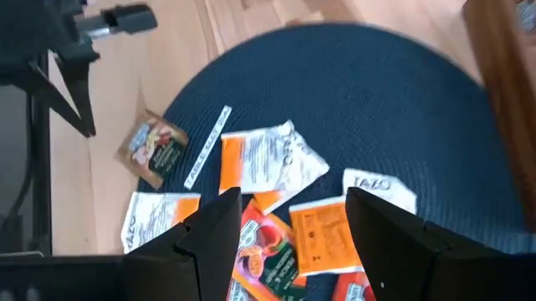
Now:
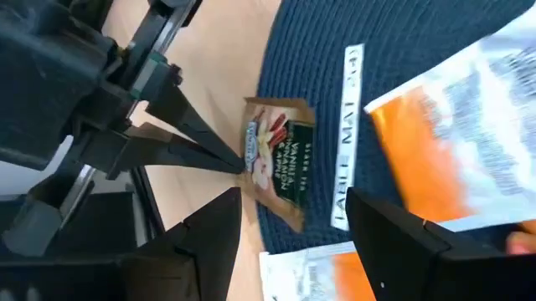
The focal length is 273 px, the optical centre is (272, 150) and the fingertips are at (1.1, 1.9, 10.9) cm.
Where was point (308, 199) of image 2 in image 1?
[169, 175]
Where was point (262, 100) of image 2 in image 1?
[158, 117]
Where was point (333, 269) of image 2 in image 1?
[176, 205]
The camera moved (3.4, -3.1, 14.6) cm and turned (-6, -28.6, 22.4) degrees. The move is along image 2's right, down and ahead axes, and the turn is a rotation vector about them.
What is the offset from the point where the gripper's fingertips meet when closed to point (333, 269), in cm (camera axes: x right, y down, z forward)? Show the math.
Match in image 1: (176, 205)
Lens distortion: small
Without the rotation = (176, 205) rotated by (6, 28.6, -22.4) degrees = (335, 179)
Parallax in y = 179 - 269 = -90 px
Pixels from centre = 179 - 150 = 29 px
Depth = (focal length × move down - pixels from centre × move ahead) / parallax = (273 × (-3.1) - 29 × 14.6) / (-90) = (-846.3 - 423.4) / (-90) = -1269.7 / (-90) = 14.1 cm
Right of the camera = (x - centre x) × depth / focal length = (333 - 272) × 14.1 / 273 = 3.2 cm
Down from the camera = (y - centre y) × depth / focal length = (269 - 150) × 14.1 / 273 = 6.1 cm
Offset = (right, down, depth) - fingertips = (3.2, 6.1, 14.1) - (1.1, 1.9, 10.9) = (2.1, 4.2, 3.2) cm
Between the fingers? no
